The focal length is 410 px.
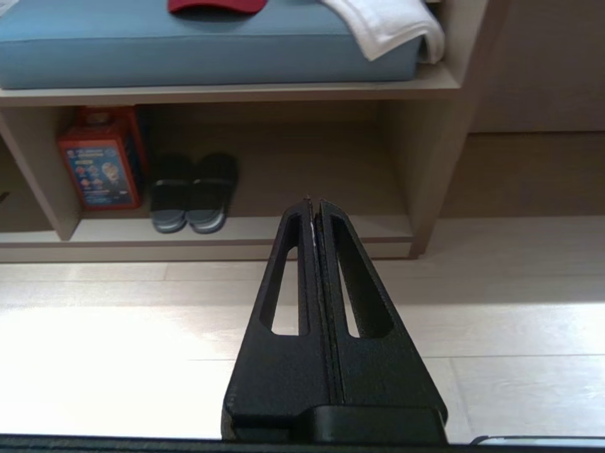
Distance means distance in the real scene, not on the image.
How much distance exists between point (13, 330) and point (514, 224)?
119.1 centimetres

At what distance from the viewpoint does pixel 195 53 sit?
0.646 m

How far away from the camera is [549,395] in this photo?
767 millimetres

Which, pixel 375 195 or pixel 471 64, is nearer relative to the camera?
pixel 471 64

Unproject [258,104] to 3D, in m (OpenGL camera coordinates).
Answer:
(-0.132, 0.364, -1.210)

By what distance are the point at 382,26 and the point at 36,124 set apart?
2.179 ft

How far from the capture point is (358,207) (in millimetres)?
1001

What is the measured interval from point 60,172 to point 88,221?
134 millimetres

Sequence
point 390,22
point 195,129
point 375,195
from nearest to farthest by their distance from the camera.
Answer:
point 390,22 → point 375,195 → point 195,129

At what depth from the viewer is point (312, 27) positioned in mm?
646

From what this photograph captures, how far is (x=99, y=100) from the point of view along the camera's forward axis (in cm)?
66.7

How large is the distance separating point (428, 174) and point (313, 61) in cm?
33.7

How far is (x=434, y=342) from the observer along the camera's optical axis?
2.745 feet

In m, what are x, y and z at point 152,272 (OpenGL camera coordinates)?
(-0.349, -0.107, -0.932)

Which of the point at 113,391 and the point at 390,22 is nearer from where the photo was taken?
the point at 390,22

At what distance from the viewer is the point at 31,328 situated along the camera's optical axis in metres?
0.816

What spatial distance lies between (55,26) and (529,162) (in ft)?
4.070

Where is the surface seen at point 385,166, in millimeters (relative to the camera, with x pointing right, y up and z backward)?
(221, 163, -1116)

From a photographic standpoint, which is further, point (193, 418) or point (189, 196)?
point (189, 196)

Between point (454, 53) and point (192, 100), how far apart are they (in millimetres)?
449

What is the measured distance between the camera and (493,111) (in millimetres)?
1311

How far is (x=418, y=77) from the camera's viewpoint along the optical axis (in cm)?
71.4

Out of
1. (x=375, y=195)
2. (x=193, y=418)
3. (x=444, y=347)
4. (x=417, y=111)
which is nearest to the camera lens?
(x=193, y=418)
